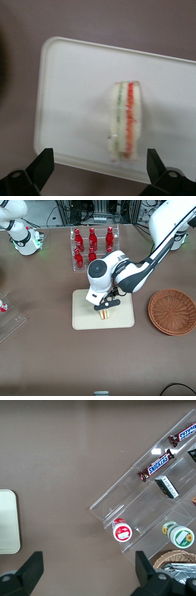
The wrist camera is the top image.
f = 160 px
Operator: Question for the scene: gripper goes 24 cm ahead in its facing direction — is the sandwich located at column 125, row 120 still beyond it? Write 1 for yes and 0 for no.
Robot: 0
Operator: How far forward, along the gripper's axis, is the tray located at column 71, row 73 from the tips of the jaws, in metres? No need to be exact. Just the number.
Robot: 0.18
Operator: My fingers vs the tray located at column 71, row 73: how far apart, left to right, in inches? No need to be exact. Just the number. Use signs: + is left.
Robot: +3
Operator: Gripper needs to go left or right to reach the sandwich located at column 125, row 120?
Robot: right
